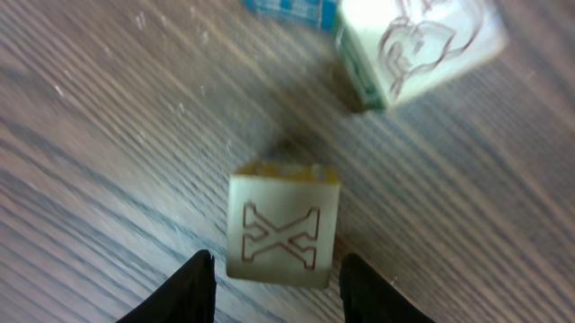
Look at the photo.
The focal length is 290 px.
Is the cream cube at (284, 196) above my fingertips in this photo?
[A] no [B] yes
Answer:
[B]
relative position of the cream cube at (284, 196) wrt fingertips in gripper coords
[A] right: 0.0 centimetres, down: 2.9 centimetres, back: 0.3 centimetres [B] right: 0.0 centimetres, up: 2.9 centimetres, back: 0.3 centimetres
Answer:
[B]
